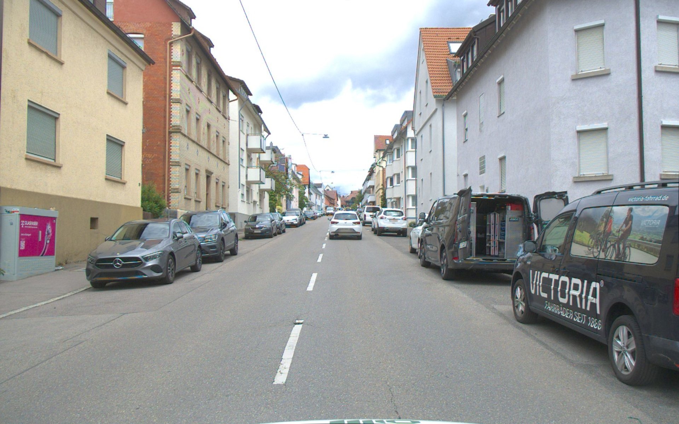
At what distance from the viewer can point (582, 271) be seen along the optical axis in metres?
6.43

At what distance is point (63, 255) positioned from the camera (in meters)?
16.7

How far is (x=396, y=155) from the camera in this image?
6368 cm

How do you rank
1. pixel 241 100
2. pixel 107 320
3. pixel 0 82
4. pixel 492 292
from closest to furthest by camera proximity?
pixel 107 320 < pixel 492 292 < pixel 0 82 < pixel 241 100

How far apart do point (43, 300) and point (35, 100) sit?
6346 mm

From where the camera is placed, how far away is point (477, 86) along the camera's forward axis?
88.8 ft

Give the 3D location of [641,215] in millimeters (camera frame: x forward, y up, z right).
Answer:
(5534, -63, 2871)

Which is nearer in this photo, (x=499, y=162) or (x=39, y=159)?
(x=39, y=159)

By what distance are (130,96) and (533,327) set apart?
18.9 metres

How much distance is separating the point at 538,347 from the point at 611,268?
4.68ft

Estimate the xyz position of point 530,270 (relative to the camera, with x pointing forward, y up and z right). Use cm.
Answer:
(815, -84, 265)

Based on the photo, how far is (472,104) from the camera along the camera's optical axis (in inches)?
1104

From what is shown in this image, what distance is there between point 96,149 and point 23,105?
4372 millimetres

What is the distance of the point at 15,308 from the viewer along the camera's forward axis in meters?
10.5

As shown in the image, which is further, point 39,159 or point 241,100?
point 241,100

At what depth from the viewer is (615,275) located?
19.1 feet

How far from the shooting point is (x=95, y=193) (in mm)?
19044

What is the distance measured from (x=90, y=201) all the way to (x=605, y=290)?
55.0 feet

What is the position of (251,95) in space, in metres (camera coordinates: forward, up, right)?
(54.38, 10.23, -8.85)

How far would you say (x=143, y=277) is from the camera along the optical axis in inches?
482

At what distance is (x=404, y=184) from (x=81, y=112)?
45075 millimetres

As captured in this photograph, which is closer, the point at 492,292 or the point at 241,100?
the point at 492,292

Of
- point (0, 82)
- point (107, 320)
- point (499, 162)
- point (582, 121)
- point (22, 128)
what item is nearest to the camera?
point (107, 320)
